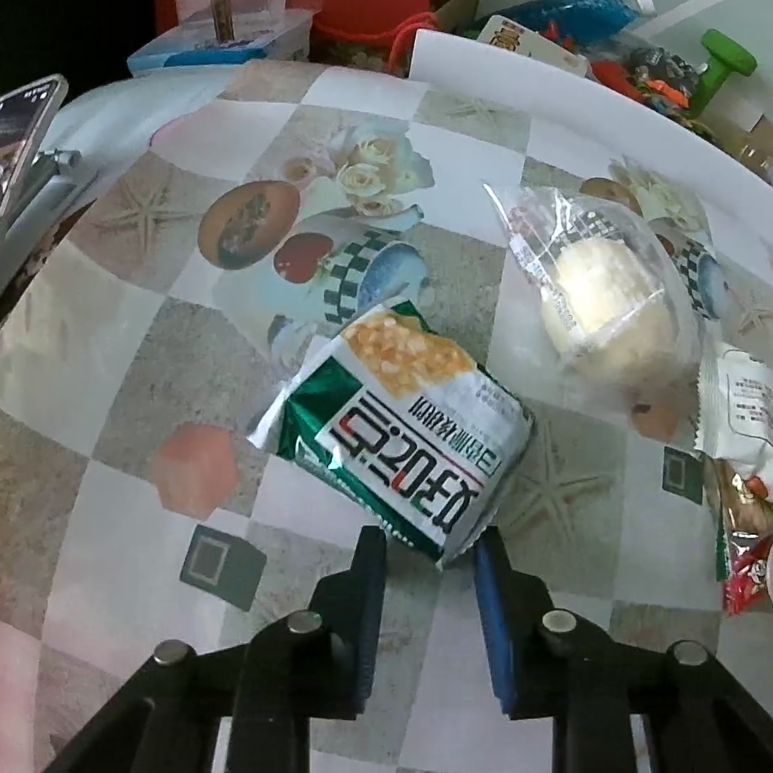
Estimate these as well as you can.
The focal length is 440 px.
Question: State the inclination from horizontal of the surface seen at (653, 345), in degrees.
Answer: approximately 52 deg

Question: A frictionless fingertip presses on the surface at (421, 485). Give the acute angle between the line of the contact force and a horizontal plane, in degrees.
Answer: approximately 86 deg

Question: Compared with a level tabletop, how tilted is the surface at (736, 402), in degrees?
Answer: approximately 30 deg

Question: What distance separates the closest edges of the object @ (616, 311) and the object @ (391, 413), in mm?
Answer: approximately 27 mm

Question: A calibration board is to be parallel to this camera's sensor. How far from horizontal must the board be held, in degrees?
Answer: approximately 25 deg

